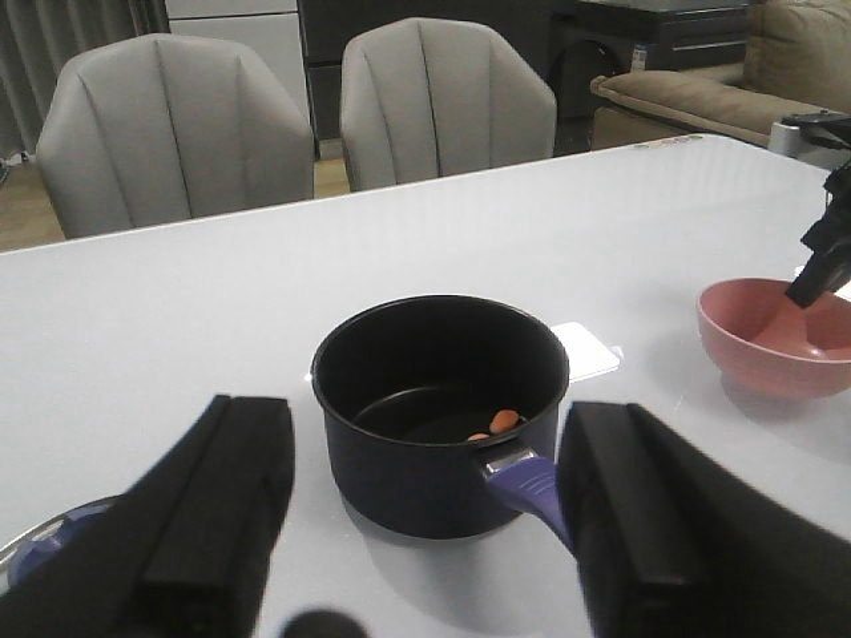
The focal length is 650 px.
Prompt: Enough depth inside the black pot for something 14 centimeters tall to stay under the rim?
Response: no

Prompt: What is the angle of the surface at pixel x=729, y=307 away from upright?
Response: around 25°

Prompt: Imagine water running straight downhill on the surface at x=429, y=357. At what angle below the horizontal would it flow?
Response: around 85°

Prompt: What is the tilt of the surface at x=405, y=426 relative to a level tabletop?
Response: around 3°

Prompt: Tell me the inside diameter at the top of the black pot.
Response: around 15 centimeters

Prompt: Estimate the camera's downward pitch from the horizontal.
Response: around 32°

